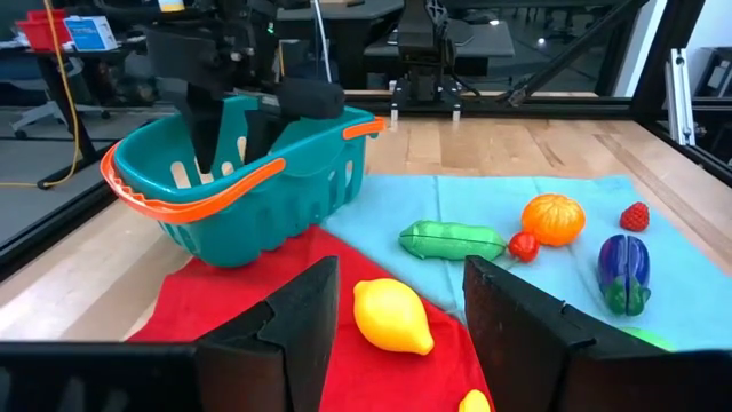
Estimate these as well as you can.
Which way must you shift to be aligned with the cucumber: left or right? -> Right.
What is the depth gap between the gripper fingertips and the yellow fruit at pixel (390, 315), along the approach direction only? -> Roughly 9.7 cm.
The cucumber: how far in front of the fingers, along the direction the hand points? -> Roughly 18.9 cm.
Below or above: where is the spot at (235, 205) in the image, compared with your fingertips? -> Above.
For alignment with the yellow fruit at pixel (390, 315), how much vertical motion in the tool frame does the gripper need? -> Down 8.4 cm.
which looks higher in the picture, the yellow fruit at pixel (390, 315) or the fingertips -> The fingertips.
